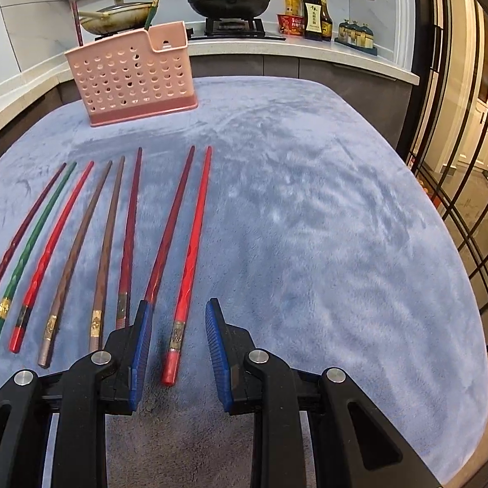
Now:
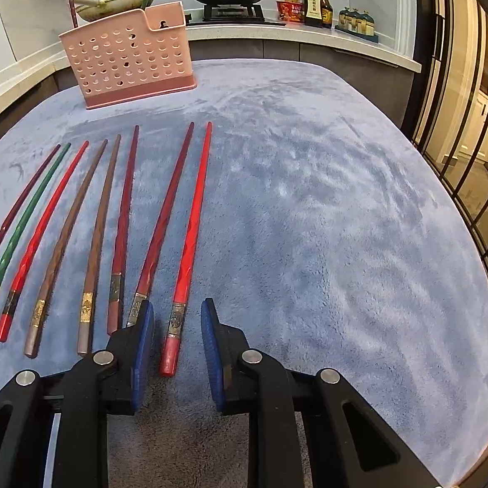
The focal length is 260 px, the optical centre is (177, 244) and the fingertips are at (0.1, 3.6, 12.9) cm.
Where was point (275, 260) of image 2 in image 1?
[266, 282]
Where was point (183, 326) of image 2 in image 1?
[183, 342]
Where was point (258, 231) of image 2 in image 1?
[251, 256]
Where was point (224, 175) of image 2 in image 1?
[222, 201]
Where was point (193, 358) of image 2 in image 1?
[191, 369]
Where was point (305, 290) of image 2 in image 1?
[292, 310]
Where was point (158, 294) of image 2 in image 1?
[160, 312]
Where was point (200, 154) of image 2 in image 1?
[200, 179]
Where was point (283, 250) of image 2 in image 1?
[274, 273]
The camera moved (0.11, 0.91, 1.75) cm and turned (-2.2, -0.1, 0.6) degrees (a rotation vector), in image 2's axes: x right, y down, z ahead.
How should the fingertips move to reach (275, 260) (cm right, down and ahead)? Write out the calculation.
Same point in image 1: (266, 282)
Lens distortion: too large to triangulate
Depth ~ 14.7 cm
Right of the camera ~ 5.8 cm
Down from the camera ~ 0.9 cm
Offset = (right, down, depth) - fingertips = (5.8, 0.9, 14.7) - (0.1, 3.6, 12.9) = (5.7, -2.7, 1.8) cm
Between the fingers? no
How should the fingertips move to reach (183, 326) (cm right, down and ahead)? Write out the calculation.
Same point in image 1: (183, 342)
Lens distortion: small
Without the rotation = (183, 342) rotated by (2.2, 0.1, -0.6) degrees = (184, 331)
Disparity in y = 331 - 326 = 5 px, too small to triangulate
Depth ~ 13.4 cm
Right of the camera ~ 0.3 cm
Down from the camera ~ 4.4 cm
Offset = (right, down, depth) - fingertips = (0.3, 4.4, 13.4) - (0.1, 3.6, 12.9) = (0.2, 0.8, 0.5) cm
Between the fingers? yes
